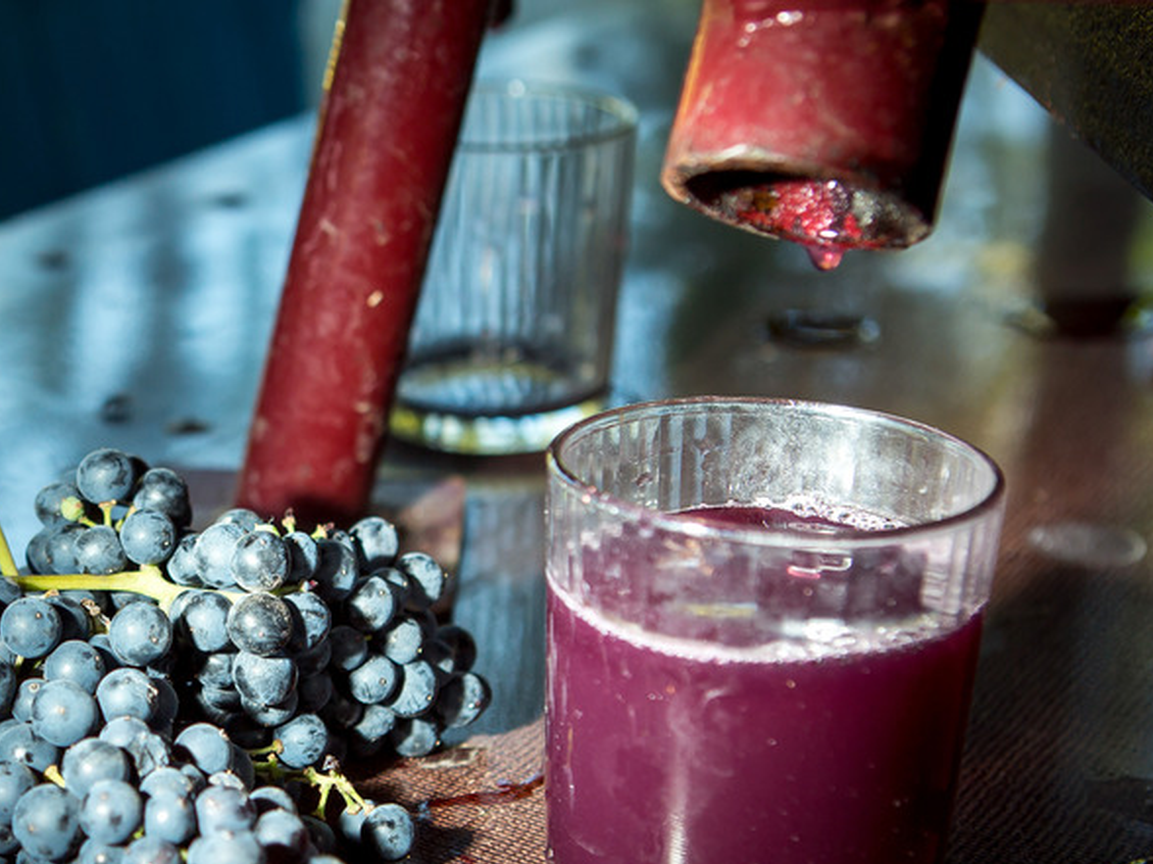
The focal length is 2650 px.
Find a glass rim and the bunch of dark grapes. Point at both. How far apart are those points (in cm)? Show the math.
Glass rim: pixel (777, 537), depth ≈ 43.5 cm
Bunch of dark grapes: pixel (71, 747), depth ≈ 47.9 cm
Offset across the image ≈ 12.5 cm
Depth offset = 47.9 - 43.5 = 4.4 cm
Straight-line distance = √(offset across the image² + depth offset²) = √(12.5² + 4.4²) = 13.3 cm
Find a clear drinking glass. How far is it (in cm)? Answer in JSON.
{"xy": [757, 686], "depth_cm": 44.5}
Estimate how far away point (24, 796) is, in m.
0.473
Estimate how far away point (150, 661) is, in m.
0.495
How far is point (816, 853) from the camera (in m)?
0.455
